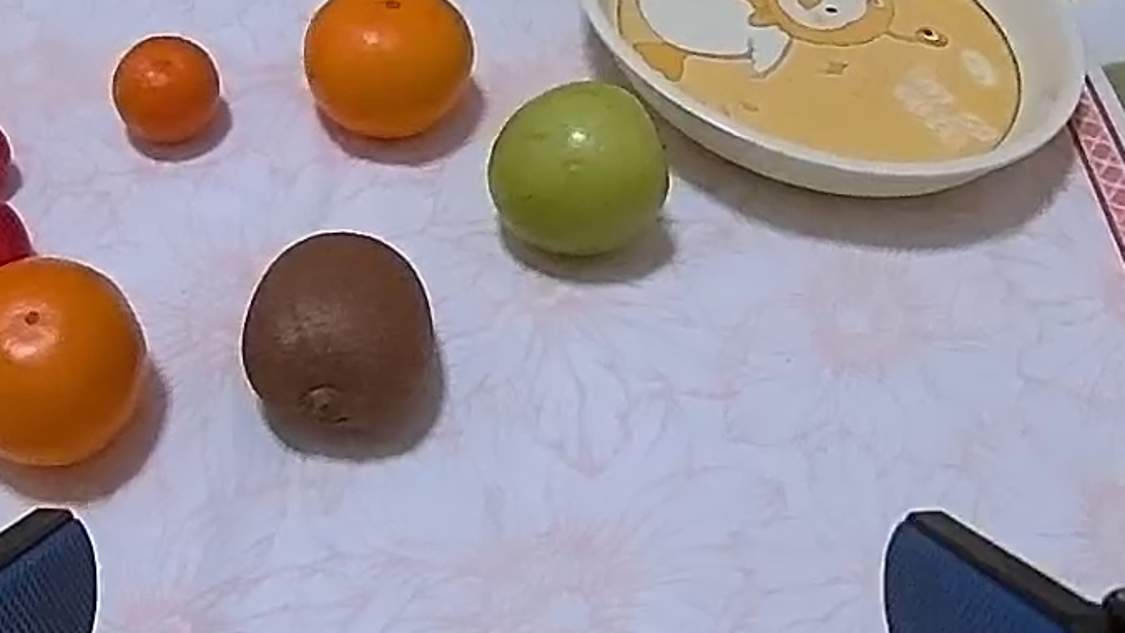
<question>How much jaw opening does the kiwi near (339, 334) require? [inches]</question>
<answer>2.0 inches</answer>
